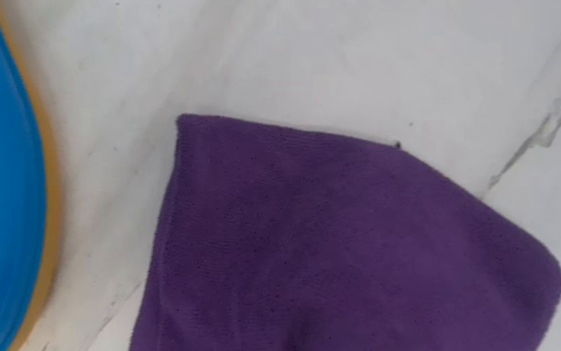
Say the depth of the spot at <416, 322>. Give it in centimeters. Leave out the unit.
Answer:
14.6
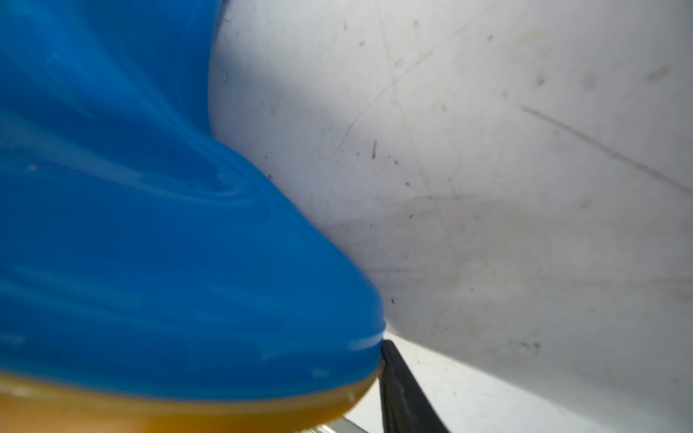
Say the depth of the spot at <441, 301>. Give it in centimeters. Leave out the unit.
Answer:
8.3
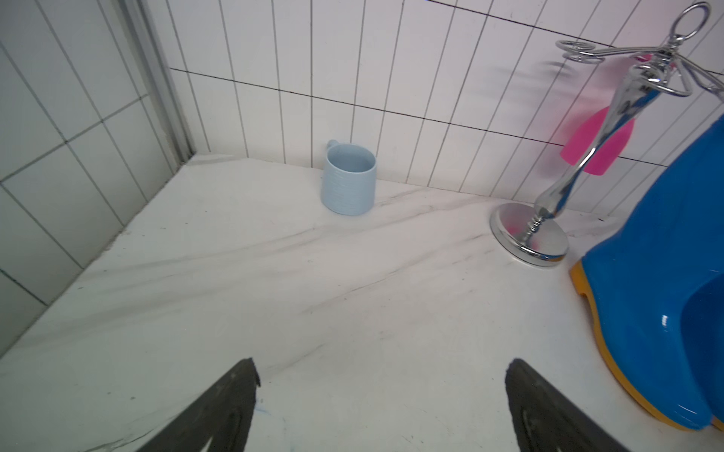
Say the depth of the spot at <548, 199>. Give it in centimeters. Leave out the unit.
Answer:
44.8
